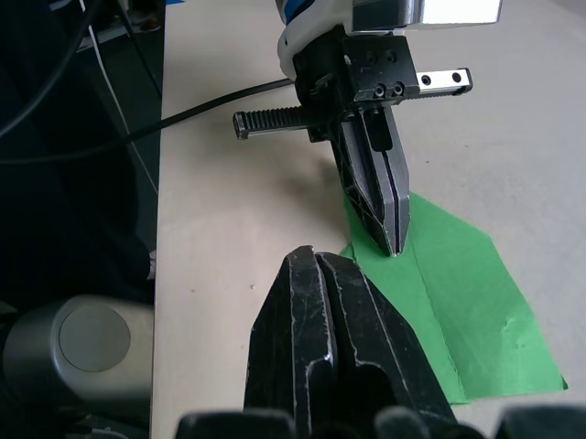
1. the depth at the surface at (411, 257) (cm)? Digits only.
18.0
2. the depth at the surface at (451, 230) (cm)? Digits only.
18.4
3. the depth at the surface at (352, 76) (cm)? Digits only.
15.4
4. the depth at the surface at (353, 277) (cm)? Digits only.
7.5
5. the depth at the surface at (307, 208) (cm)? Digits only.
19.8
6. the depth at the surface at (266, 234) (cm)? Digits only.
18.9
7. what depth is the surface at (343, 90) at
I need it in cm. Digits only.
16.0
